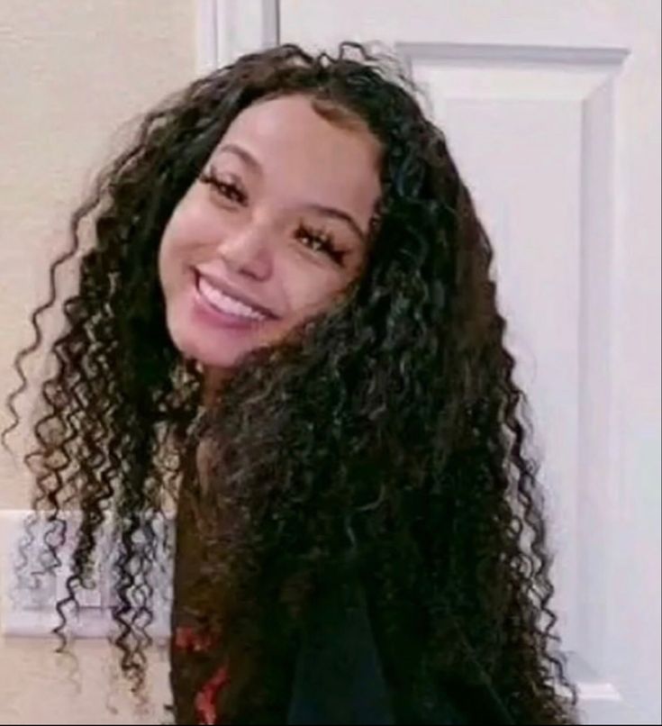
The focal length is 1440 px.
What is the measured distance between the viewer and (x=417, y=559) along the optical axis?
66 cm

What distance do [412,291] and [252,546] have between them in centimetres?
17

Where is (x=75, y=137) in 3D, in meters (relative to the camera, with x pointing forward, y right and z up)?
(1.09, -0.19, 0.17)

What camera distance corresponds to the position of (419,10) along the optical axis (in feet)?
3.58

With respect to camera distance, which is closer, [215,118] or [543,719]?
[543,719]

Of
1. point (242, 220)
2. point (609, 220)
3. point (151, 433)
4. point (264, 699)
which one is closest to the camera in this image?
point (264, 699)

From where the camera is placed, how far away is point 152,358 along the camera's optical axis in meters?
0.85

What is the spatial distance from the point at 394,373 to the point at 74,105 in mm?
464

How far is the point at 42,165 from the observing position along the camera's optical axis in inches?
42.9

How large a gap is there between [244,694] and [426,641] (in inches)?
3.5

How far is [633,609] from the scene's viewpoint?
112 centimetres

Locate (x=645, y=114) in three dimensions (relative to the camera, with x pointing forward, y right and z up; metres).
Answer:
(1.09, 0.24, 0.19)

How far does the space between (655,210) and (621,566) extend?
0.28 metres

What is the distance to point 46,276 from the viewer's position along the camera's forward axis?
1.09 metres

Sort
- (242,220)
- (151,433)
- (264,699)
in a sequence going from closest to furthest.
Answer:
(264,699), (242,220), (151,433)

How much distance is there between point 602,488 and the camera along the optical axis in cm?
112

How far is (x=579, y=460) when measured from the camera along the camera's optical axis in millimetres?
1120

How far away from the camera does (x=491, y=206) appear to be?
110cm

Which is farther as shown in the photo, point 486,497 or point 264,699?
point 486,497

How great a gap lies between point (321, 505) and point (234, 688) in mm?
140

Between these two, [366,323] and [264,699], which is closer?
[264,699]

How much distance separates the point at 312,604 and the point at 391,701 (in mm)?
68

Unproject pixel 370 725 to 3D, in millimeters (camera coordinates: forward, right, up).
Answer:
(507, 14, -128)
